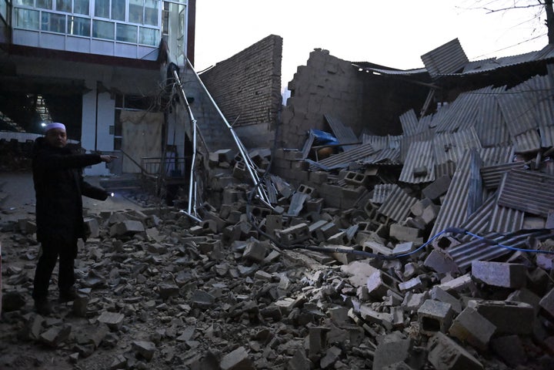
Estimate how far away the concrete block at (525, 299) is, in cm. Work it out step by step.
Endpoints: (508, 295), (539, 308)
Real size ≈ 32.7 cm
Size in the image = √((539 − 508)² + (308 − 295)²) = 34 px
Focal length ≈ 370 px
Distance from the camera = focal length × real size / size in the image = 370 × 32.7 / 34 = 355.9 cm
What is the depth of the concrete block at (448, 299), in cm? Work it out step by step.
Endpoints: (430, 290), (462, 309)
Real size ≈ 37.1 cm
Size in the image = √((462 − 430)² + (309 − 290)²) = 37 px
Distance from the camera = focal length × real size / size in the image = 370 × 37.1 / 37 = 371.0 cm
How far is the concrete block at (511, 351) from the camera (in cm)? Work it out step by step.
Endpoints: (493, 350), (525, 350)
Real size ≈ 27.6 cm
Size in the image = 525 − 493 = 32 px
Distance from the camera = focal length × real size / size in the image = 370 × 27.6 / 32 = 319.1 cm
